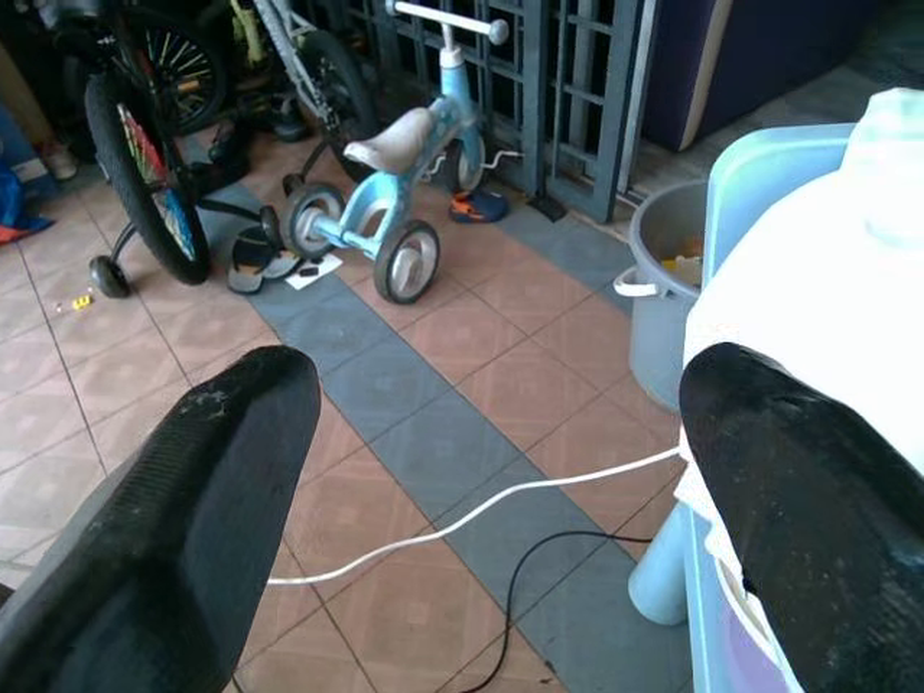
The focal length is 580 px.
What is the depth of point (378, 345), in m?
1.137
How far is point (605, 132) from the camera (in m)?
1.178
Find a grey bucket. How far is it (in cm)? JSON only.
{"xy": [669, 220], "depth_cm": 96.7}
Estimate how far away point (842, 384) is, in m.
0.242
